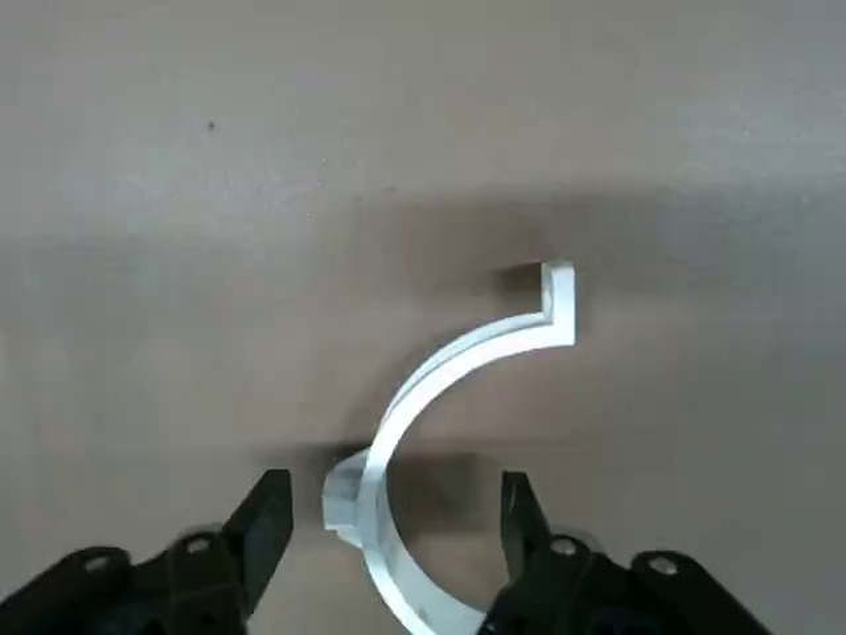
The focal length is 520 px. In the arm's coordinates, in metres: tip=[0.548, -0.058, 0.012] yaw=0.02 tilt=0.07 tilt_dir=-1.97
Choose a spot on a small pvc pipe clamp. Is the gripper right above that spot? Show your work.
Small pvc pipe clamp: pixel (357, 508)
Where the gripper would land: (401, 474)
Error right in the picture: about -0.012 m
Error up in the picture: about -0.002 m
Picture right, in the arm's axes = (cos(yaw), sin(yaw)) = (cos(0.02), sin(0.02)) = (1.000, 0.020)
Picture up, in the arm's axes = (-sin(yaw), cos(yaw)) = (-0.020, 1.000)
Move = error right * picture right + error up * picture up = -0.012 * (1.000, 0.020) + (-0.002) * (-0.020, 1.000) = (-0.012, -0.002) m
Goal = tip + move = (0.548, -0.058) + (-0.012, -0.002) = (0.536, -0.060) m
Length of the move = sqrt((-0.012)^2 + (-0.002)^2) = 0.012 m
Lined up (within 0.02 m)? 0.012 < 0.02, so yes
